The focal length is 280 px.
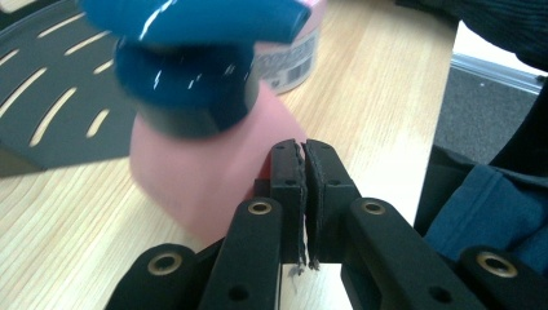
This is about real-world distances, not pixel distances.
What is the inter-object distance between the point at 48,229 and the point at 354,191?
198 mm

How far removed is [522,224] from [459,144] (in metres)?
0.735

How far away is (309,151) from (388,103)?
14.5cm

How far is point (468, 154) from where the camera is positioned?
83.3 centimetres

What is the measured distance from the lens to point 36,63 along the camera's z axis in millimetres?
244

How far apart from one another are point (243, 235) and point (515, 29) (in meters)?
0.278

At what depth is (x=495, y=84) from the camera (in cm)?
95.3

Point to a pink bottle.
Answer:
[194,175]

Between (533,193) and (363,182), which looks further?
(533,193)

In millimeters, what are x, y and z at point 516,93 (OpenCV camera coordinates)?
(813, -208, 935)

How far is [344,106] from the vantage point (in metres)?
0.222

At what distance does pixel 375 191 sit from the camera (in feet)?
0.620

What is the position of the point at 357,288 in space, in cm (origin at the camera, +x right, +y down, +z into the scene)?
(2.1, 3.3, 6.9)

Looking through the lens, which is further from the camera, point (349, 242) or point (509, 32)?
point (509, 32)

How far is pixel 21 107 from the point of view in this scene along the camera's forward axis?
0.223 meters

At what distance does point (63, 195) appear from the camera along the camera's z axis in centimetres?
18.9

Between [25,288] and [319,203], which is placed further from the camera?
[25,288]

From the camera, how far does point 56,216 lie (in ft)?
0.598
